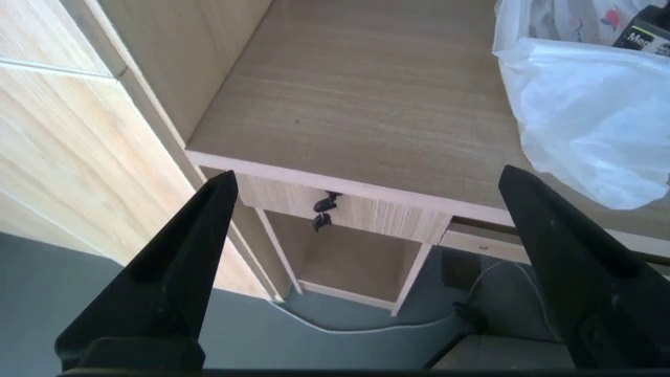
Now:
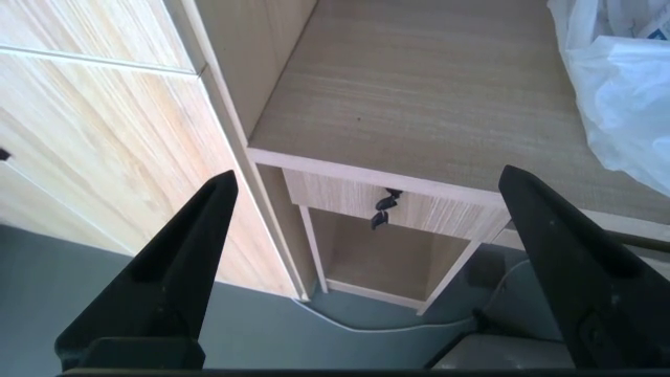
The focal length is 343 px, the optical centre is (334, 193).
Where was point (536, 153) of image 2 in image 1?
[470, 154]
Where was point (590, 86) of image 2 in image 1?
[517, 87]
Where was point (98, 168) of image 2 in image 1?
[49, 170]
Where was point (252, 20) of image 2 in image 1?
[182, 24]
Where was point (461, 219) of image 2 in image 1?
[404, 221]
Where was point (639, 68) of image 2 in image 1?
[557, 70]
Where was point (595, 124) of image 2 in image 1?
[523, 125]
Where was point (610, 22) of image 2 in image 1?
[556, 24]
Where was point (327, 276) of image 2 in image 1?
[299, 278]
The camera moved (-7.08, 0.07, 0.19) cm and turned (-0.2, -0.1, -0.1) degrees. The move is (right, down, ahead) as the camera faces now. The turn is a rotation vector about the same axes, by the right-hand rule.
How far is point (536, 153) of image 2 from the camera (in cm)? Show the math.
In image 1: (470, 154)
Lens distortion: small
Without the rotation = (470, 154) rotated by (0.2, 0.1, 0.1) degrees = (471, 153)
Disparity in x = 471 - 536 = -65 px
Pixels from centre = 471 - 334 = 137 px
Depth = (focal length * move right - pixels from centre * move ahead) / disparity = (343 * (-7.08) - 137 * 0.19) / (-65) = (-2428.44 - 26.03) / (-65) = -2454.47 / (-65) = 37.8 cm
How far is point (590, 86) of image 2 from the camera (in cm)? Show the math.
In image 1: (517, 87)
Lens distortion: small
Without the rotation = (517, 87) rotated by (0.2, 0.1, 0.1) degrees = (518, 86)
Disparity in x = 518 - 590 = -72 px
Pixels from centre = 518 - 334 = 184 px
Depth = (focal length * move right - pixels from centre * move ahead) / disparity = (343 * (-7.08) - 184 * 0.19) / (-72) = (-2428.44 - 34.96) / (-72) = -2463.4 / (-72) = 34.2 cm
